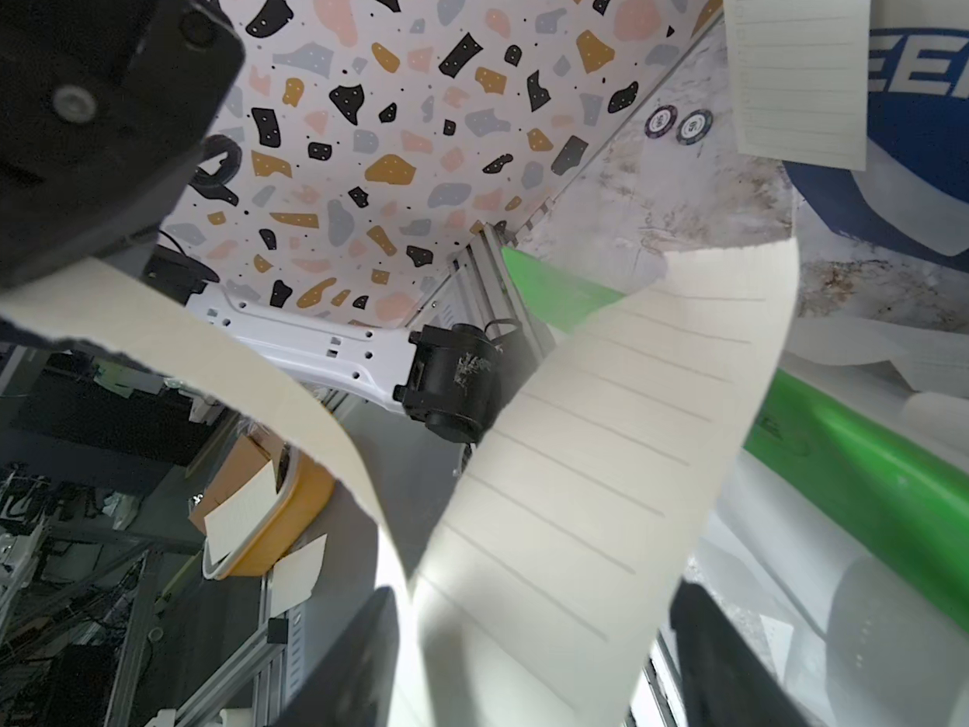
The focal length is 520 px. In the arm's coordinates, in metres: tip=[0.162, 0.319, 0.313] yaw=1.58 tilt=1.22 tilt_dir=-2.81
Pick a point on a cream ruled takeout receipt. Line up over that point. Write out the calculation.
Cream ruled takeout receipt: at (536, 598)
Where the gripper would land: (541, 612)
Gap right in the image ≈ 0.004 m
Gap up in the image ≈ 0.001 m
Image right, in the arm's axes = (cos(yaw), sin(yaw)) = (cos(1.58), sin(1.58)) = (-0.009, 1.000)
Image up, in the arm's axes = (-sin(yaw), cos(yaw)) = (-1.000, -0.009)
Move = gap right × image right + gap up × image up = 0.004 × (-0.009, 1.000) + 0.001 × (-1.000, -0.009) = (-0.001, 0.004) m
Goal = tip + move = (0.162, 0.319) + (-0.001, 0.004) = (0.161, 0.323) m
Distance to move = √((-0.001)² + 0.004²) = 0.004 m
Lined up to begin with (within 0.02 m)? 0.004 < 0.02, so yes
